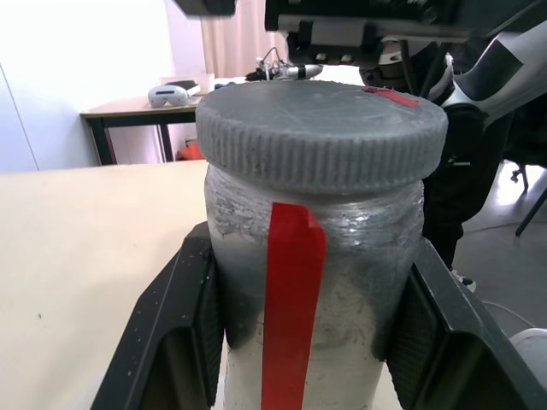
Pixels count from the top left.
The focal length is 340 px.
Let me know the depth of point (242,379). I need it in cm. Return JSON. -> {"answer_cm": 7.8}
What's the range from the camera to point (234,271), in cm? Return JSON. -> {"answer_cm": 6.6}
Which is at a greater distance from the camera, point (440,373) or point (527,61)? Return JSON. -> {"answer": "point (527,61)"}
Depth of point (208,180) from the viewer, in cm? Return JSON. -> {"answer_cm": 6.7}
